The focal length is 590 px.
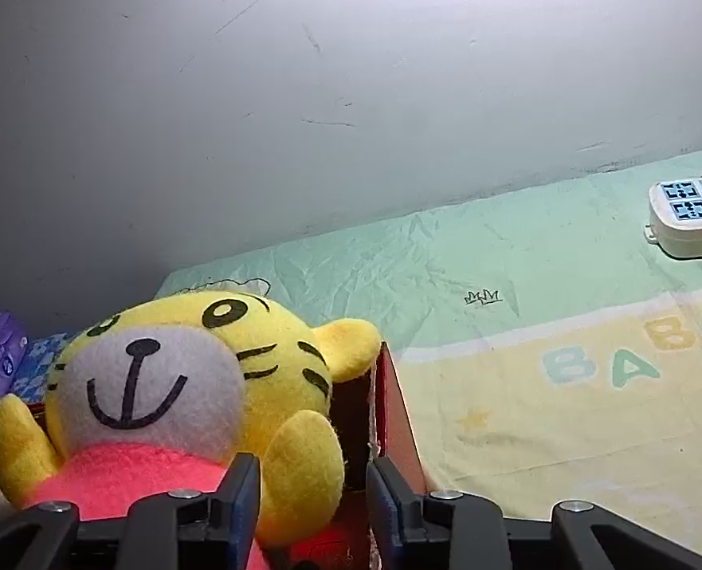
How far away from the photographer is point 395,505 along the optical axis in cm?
10.0

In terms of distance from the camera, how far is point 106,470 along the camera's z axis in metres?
0.168

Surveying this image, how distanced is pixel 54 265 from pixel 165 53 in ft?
1.140

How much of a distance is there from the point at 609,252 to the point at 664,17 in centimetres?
29.4

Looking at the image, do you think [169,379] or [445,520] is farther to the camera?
[169,379]

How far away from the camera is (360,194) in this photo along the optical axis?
0.687 metres

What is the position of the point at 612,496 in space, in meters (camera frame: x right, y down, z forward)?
(0.154, 0.120, 0.306)

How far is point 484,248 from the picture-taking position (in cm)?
57.7

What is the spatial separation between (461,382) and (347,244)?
280 mm

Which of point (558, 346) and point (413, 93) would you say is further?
point (413, 93)

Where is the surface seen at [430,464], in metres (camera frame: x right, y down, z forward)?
(0.052, 0.114, 0.367)

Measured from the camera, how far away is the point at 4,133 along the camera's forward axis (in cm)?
65.8

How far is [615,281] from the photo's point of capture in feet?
1.549

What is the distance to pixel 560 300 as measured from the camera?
474 millimetres

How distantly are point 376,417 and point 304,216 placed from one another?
50.7 cm

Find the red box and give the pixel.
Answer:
(398, 442)

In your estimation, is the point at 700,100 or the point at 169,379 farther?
the point at 700,100

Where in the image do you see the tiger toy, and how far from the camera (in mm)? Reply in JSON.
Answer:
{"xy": [187, 410], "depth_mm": 185}

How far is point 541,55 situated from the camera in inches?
23.07
